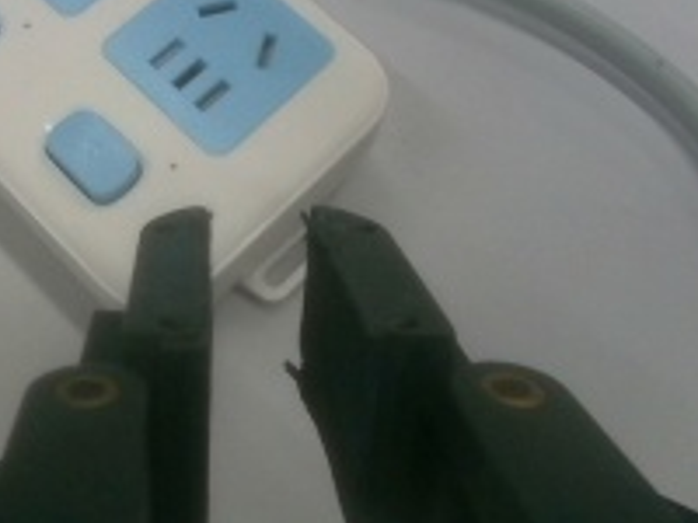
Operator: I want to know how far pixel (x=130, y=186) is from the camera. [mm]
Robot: 134mm
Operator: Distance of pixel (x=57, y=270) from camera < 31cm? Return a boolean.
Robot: true
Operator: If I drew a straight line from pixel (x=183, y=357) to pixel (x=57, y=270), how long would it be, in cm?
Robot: 9.3cm
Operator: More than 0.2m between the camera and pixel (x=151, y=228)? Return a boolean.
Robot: false
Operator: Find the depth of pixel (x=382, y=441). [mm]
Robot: 81mm
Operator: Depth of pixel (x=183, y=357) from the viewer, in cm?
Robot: 7.5cm
